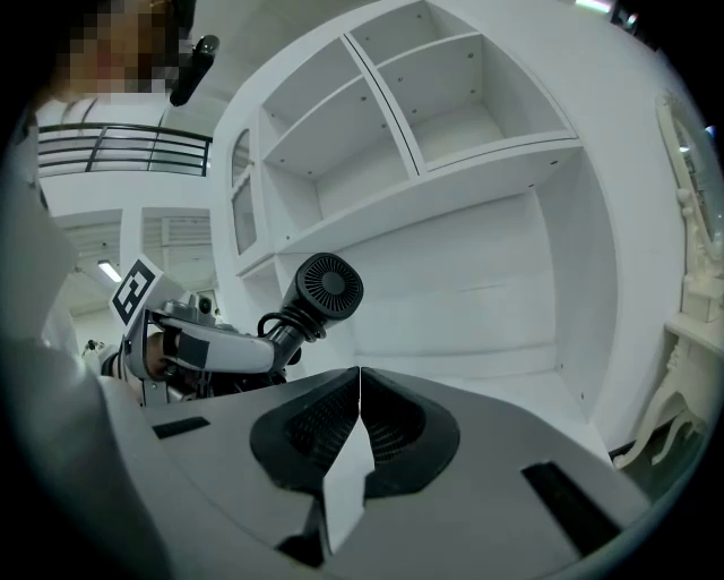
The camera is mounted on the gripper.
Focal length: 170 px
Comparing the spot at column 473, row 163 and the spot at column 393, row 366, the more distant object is the spot at column 393, row 366.
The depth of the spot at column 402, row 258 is 52.0cm.
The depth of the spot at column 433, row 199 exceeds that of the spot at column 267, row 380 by 20.2cm.
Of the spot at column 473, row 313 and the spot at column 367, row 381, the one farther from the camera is the spot at column 473, row 313.
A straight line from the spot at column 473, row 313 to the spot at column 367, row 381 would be 46.0cm long.
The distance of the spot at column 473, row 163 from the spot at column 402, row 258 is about 34.3cm.
